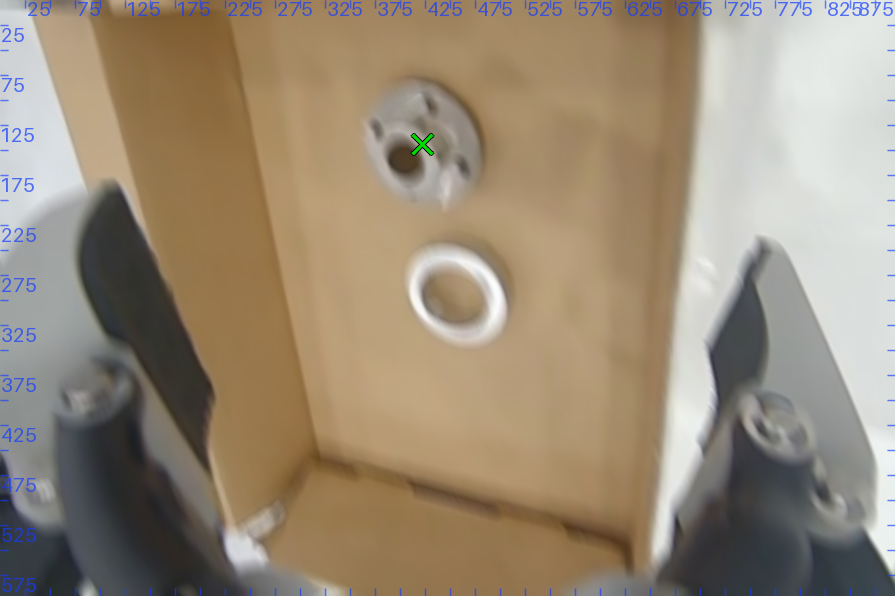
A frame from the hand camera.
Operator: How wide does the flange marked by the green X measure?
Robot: about 4.7 cm
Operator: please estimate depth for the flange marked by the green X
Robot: about 25.7 cm
